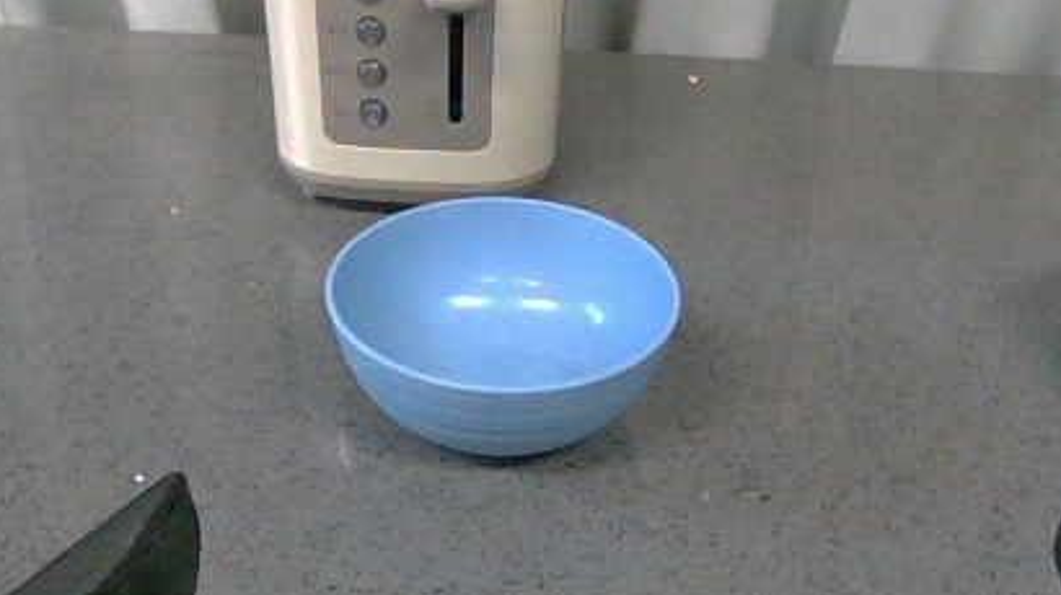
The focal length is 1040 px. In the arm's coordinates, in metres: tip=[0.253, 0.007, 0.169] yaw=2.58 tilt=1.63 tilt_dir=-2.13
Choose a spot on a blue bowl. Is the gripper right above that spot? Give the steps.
Blue bowl: pixel (500, 322)
Where the gripper would land: below the image
Offset right in the image ≈ -0.013 m
Offset up in the image ≈ 0.317 m
Image right, in the arm's axes = (cos(yaw), sin(yaw)) = (cos(2.58), sin(2.58)) = (-0.846, 0.533)
Image up, in the arm's axes = (-sin(yaw), cos(yaw)) = (-0.533, -0.846)
Move = offset right × image right + offset up × image up = -0.013 × (-0.846, 0.533) + 0.317 × (-0.533, -0.846) = (-0.158, -0.275) m
Target = tip + move = (0.253, 0.007) + (-0.158, -0.275) = (0.095, -0.268) m
Length of the move = √((-0.158)² + (-0.275)²) = 0.317 m
Lined up (within 0.02 m)? 0.317 ≥ 0.02, so no
